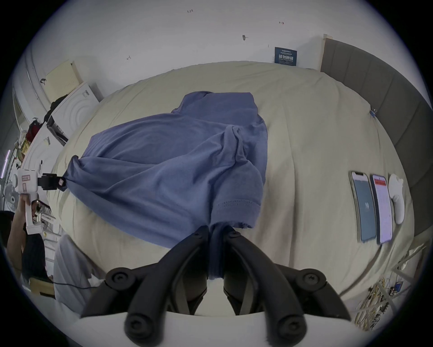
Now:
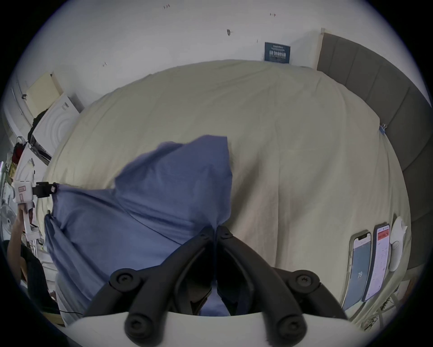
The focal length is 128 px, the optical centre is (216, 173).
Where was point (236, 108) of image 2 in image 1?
[254, 91]
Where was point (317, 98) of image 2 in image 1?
[315, 89]
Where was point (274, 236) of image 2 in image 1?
[288, 155]
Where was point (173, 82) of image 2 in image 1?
[200, 74]
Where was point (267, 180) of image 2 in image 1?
[278, 126]
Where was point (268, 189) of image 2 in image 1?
[279, 130]
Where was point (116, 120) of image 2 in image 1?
[153, 98]
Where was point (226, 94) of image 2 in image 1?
[246, 83]
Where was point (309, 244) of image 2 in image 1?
[314, 165]
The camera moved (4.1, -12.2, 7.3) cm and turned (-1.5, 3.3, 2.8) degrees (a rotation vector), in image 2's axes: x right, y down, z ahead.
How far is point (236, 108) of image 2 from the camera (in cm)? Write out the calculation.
Same point in image 1: (254, 91)
Lens distortion: too large to triangulate
Depth ≈ 25.3 cm
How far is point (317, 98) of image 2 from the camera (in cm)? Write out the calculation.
Same point in image 1: (315, 89)
Lens distortion: too large to triangulate
Depth ≈ 25.7 cm
